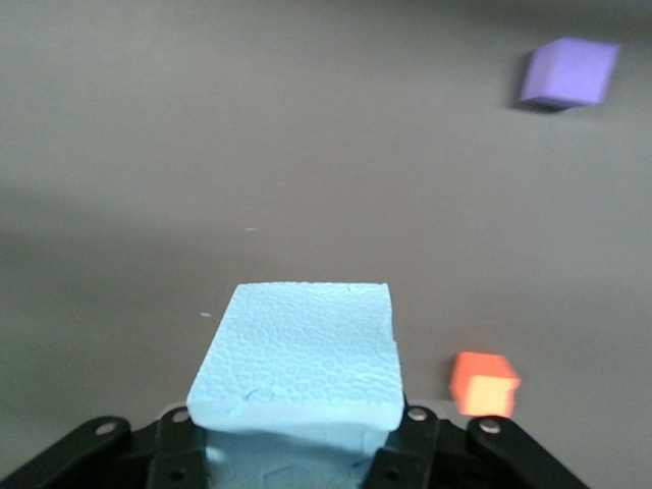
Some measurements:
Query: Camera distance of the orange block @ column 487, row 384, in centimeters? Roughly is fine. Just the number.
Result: 53
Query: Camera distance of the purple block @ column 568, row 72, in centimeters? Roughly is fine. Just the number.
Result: 42
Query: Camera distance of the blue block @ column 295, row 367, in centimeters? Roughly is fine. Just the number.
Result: 11
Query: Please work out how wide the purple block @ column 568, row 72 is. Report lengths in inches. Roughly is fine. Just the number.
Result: 4
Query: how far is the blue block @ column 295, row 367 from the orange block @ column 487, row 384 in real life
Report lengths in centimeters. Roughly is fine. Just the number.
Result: 49
